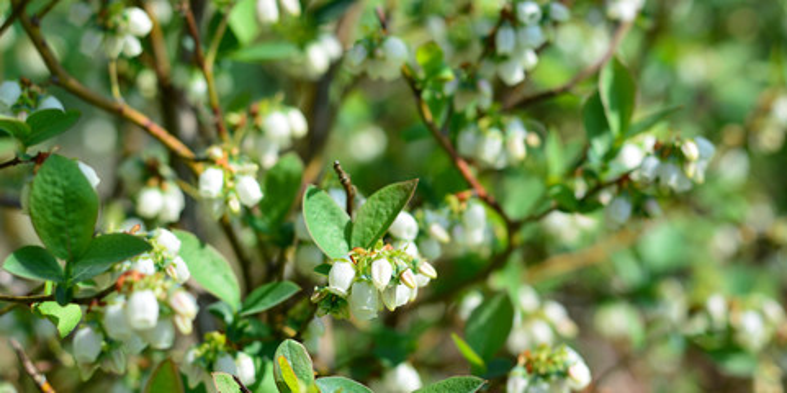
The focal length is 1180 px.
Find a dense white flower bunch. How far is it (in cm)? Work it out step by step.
Pixel: (139, 308)
Opposite edges: (87, 375), (179, 241)
Apparent span = sqrt((179 - 87)**2 + (375 - 241)**2) = 163 px
Real span ~ 4.3 cm
Depth = focal length * real span / apparent span = 1180 * 4.3 / 163 = 31.1 cm
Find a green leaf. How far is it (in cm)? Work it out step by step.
Pixel: (62, 207)
Opposite edges: (54, 154), (71, 259)
Apparent span = sqrt((71 - 54)**2 + (259 - 154)**2) = 106 px
Real span ~ 2.8 cm
Depth = focal length * real span / apparent span = 1180 * 2.8 / 106 = 31.2 cm
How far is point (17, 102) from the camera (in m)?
0.356
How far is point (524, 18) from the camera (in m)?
0.398
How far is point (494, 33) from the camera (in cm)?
40.6
